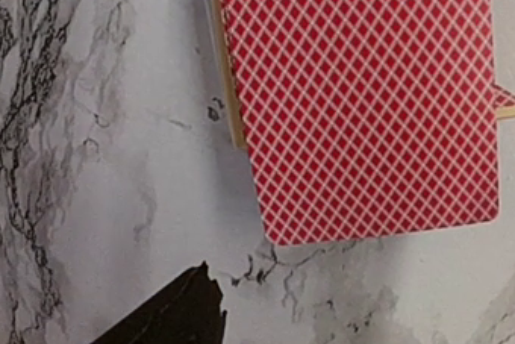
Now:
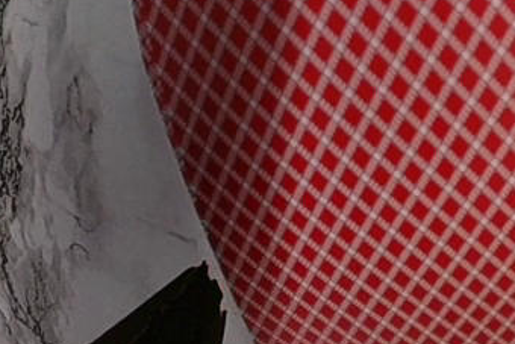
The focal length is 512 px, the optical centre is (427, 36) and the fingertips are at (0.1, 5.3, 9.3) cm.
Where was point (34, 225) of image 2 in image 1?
[54, 127]
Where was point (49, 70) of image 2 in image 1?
out of view
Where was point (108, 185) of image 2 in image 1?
[129, 85]
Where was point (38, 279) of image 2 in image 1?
[45, 179]
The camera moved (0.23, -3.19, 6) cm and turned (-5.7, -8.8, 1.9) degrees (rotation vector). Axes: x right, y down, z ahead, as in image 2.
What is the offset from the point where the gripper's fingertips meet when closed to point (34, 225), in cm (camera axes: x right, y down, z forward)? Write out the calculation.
Same point in image 1: (54, 127)
Lens distortion: too large to triangulate
Depth by eye ≈ 10.6 cm
Right of the camera ≈ -10.9 cm
Down from the camera ≈ 5.2 cm
Offset = (right, down, depth) - fingertips = (-10.9, 5.2, 10.6) - (0.1, 5.3, 9.3) = (-11.0, -0.1, 1.3) cm
Between the fingers? no
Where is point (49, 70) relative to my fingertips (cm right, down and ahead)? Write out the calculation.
Same point in image 1: out of view, so can't triangulate
Depth by eye ≈ 9.6 cm
Right of the camera ≈ -8.8 cm
Down from the camera ≈ 0.8 cm
Offset = (right, down, depth) - fingertips = (-8.8, 0.8, 9.6) - (0.1, 5.3, 9.3) = (-8.9, -4.5, 0.3) cm
Between the fingers? no
